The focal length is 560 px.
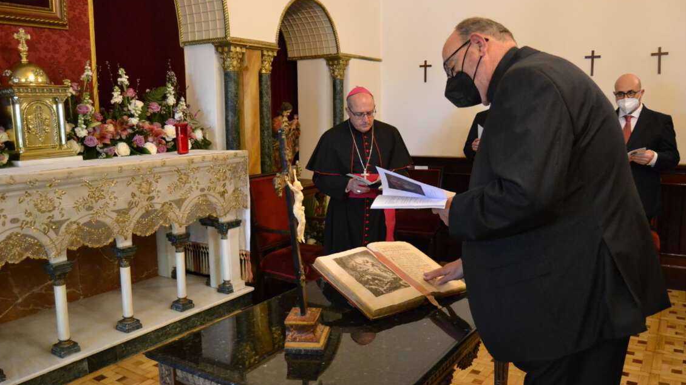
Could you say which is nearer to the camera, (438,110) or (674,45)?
(674,45)

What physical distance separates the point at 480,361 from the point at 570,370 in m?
2.36

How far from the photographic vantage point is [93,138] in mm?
3898

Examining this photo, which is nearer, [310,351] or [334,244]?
[310,351]

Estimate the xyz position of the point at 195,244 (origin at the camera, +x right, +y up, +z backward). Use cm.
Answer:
(-132, -46, -502)

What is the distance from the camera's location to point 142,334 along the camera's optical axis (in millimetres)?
3999

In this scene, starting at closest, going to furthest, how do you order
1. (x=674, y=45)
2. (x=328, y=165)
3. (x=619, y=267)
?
(x=619, y=267)
(x=328, y=165)
(x=674, y=45)

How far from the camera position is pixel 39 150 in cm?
357

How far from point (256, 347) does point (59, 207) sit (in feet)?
7.08

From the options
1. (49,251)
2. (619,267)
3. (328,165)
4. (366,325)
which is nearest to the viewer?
(619,267)

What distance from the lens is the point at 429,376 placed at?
160cm

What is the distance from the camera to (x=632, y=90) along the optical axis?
4797mm

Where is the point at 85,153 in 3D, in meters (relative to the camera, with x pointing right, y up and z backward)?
(-1.83, 0.28, -3.97)

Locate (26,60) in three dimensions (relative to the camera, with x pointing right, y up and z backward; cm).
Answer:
(-203, 85, -358)

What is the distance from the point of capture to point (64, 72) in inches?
164

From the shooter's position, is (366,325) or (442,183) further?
(442,183)

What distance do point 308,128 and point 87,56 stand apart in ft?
10.0

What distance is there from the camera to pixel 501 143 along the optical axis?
1.50m

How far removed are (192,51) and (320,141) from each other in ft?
5.21

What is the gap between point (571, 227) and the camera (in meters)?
1.52

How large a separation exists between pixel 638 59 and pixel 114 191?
517 centimetres

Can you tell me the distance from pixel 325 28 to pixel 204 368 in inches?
211

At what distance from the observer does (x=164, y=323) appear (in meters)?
4.15
